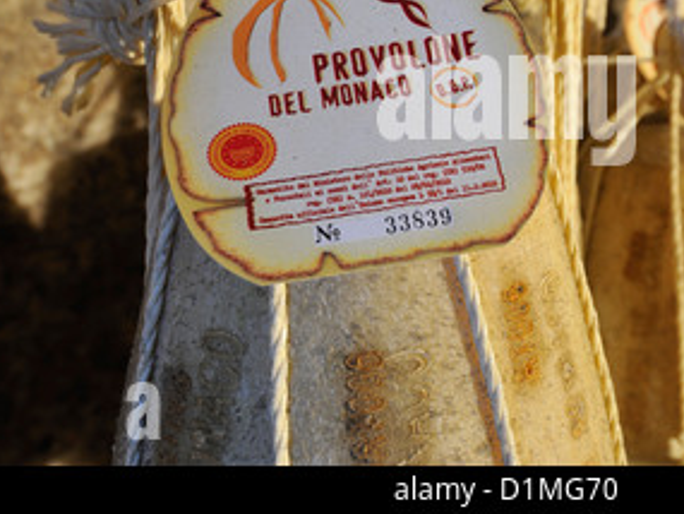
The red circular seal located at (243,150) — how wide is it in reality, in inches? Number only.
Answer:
0.6
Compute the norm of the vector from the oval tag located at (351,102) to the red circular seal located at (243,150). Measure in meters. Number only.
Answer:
0.026
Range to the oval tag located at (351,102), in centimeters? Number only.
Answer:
27.9
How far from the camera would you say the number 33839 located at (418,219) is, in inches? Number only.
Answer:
11.1
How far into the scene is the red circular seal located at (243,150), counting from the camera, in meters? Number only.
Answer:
0.278
